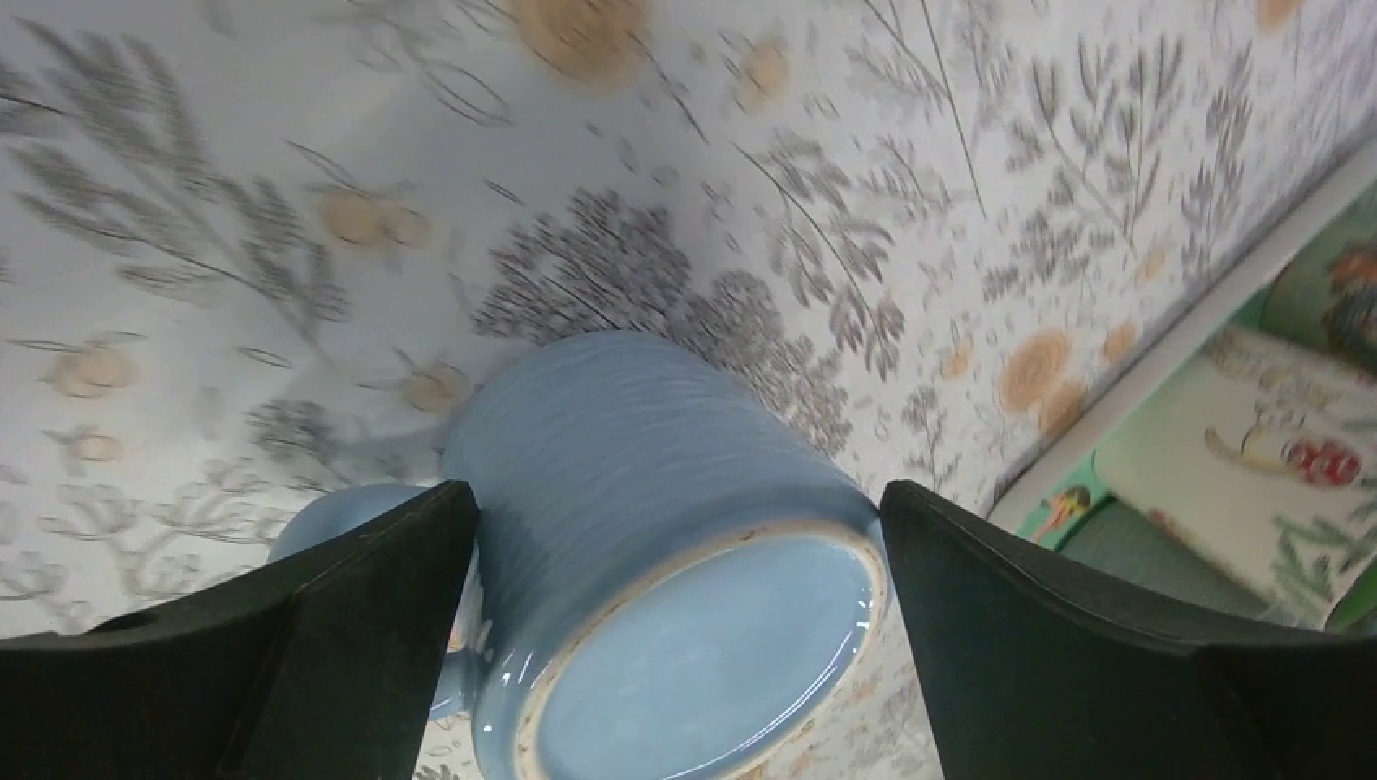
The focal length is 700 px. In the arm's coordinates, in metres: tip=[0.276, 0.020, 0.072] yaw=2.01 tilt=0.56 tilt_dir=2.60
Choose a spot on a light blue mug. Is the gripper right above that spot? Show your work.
Light blue mug: at (671, 608)
Where the gripper would land: (681, 485)
Gap right in the picture ≈ -0.013 m
Gap up in the picture ≈ -0.009 m
Picture right, in the arm's axes = (cos(yaw), sin(yaw)) = (cos(2.01), sin(2.01)) = (-0.425, 0.905)
Picture up, in the arm's axes = (-sin(yaw), cos(yaw)) = (-0.905, -0.425)
Move = gap right × picture right + gap up × picture up = -0.013 × (-0.425, 0.905) + (-0.009) × (-0.905, -0.425) = (0.014, -0.008) m
Goal = tip + move = (0.276, 0.020) + (0.014, -0.008) = (0.290, 0.012) m
Length of the move = √(0.014² + (-0.008)²) = 0.016 m
Lined up (within 0.02 m)? 0.016 < 0.02, so yes
